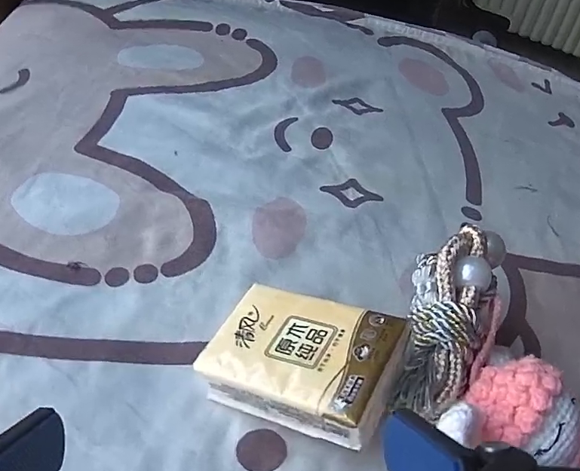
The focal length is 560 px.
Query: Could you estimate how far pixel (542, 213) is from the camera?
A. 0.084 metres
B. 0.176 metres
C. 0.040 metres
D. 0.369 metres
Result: D
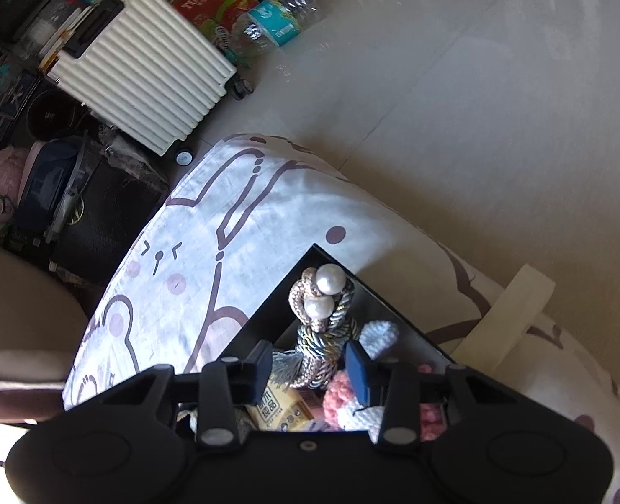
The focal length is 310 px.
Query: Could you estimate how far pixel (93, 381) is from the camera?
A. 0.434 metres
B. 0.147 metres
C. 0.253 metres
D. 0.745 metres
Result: A
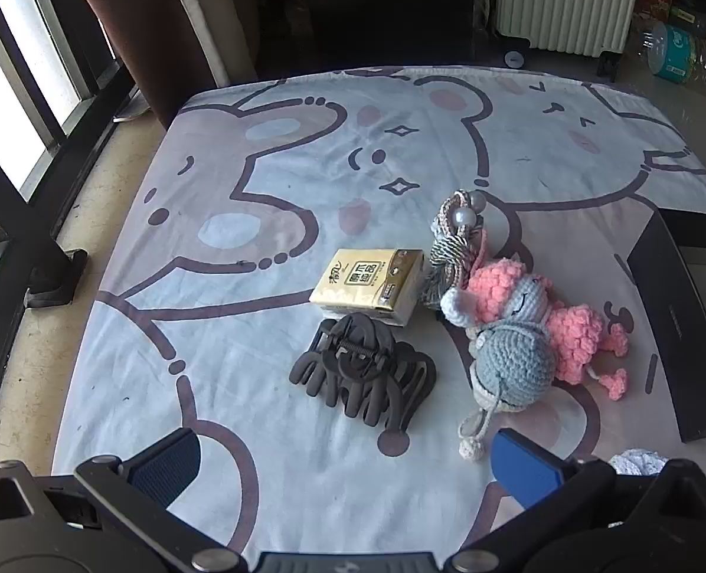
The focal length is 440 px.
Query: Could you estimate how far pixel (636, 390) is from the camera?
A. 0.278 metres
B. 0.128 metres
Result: A
